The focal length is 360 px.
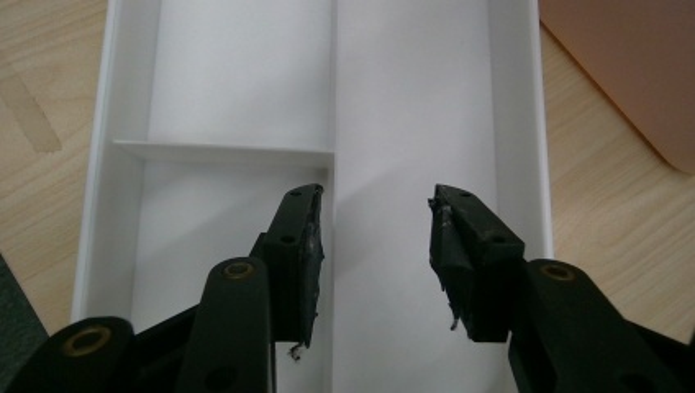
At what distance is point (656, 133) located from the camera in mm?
172

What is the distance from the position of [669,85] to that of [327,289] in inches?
7.51

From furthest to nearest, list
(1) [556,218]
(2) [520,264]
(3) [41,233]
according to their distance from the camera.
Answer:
1. (1) [556,218]
2. (3) [41,233]
3. (2) [520,264]

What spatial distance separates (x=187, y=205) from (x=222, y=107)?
0.043 m

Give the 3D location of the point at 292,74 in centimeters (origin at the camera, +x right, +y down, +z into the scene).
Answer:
(-2.4, -5.3, 15.3)

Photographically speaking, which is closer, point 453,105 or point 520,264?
point 520,264

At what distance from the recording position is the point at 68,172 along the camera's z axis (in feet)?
0.460

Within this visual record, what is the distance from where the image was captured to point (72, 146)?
14.1 centimetres

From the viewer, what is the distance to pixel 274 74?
0.152m

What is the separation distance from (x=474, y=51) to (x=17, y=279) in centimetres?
21.3

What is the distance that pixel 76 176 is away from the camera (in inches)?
5.53

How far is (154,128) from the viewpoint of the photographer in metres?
0.143

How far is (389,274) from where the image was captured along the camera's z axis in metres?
0.148

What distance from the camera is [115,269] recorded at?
0.126 meters

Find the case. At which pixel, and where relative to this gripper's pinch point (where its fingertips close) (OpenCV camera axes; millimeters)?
[630, 66], offset (129, -72, 60)

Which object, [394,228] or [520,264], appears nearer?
[520,264]

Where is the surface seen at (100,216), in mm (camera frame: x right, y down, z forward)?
(-81, 7, 116)

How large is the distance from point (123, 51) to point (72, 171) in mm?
53
